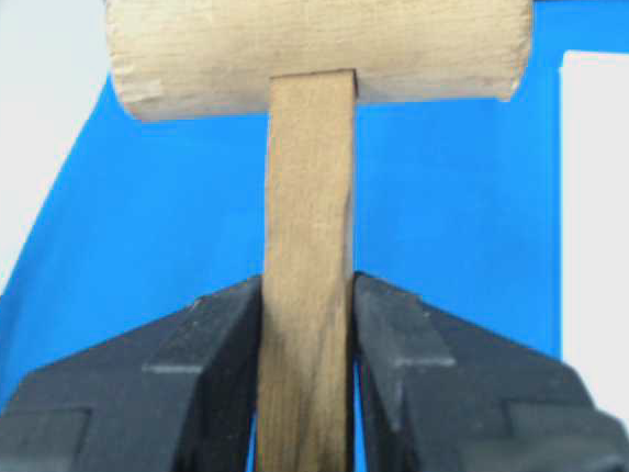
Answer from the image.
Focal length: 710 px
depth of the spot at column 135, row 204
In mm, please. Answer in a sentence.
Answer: The spot at column 135, row 204 is at a depth of 389 millimeters.
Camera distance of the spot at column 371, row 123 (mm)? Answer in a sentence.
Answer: From the lens, the spot at column 371, row 123 is about 397 millimeters away.
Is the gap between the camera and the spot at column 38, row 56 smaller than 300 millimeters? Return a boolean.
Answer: False
